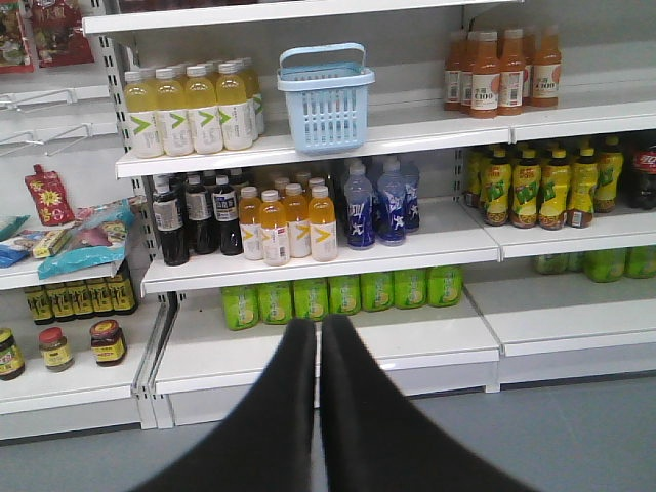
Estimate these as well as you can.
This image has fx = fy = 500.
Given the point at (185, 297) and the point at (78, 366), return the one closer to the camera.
the point at (78, 366)

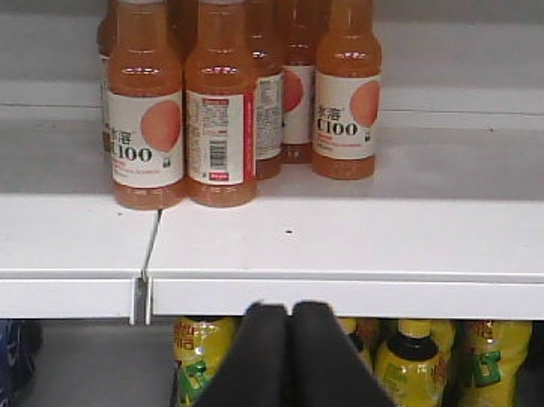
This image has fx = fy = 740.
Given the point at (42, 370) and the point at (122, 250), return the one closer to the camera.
the point at (122, 250)

